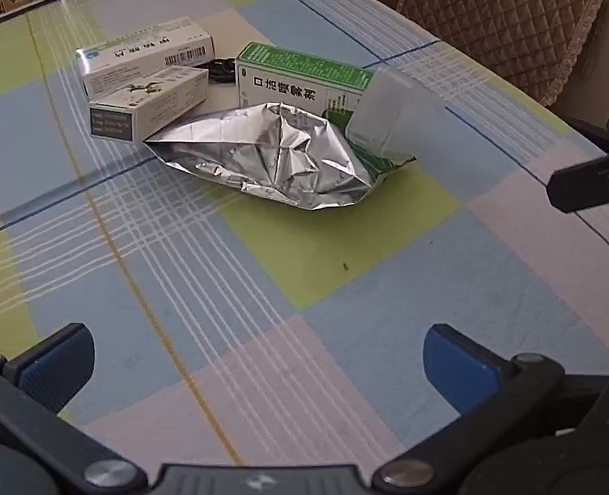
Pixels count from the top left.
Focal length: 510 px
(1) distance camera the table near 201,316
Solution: About 11.5 inches
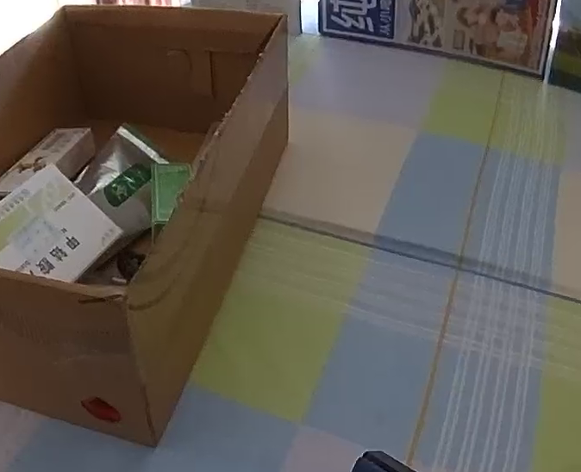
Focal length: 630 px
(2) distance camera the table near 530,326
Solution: About 17.3 inches
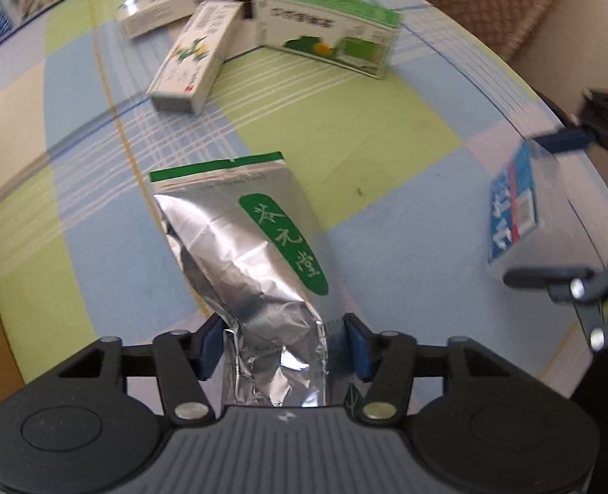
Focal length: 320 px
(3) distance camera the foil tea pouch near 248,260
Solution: About 4.9 inches
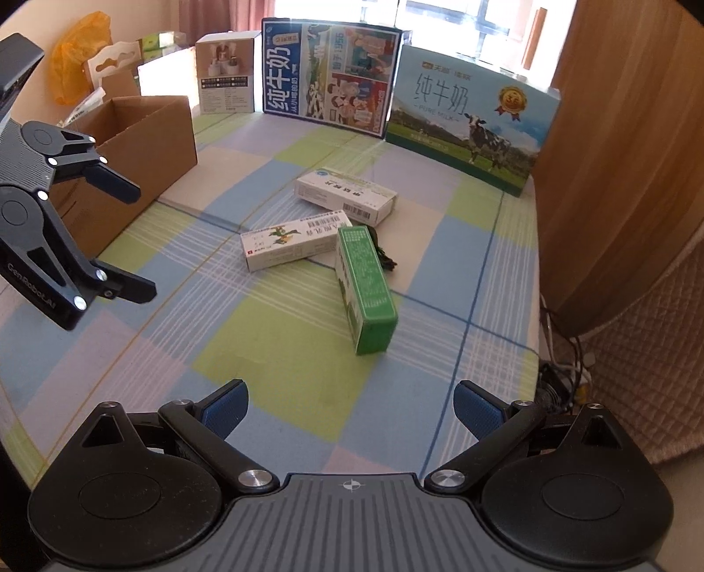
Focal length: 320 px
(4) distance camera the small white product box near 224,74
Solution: About 20.9 inches
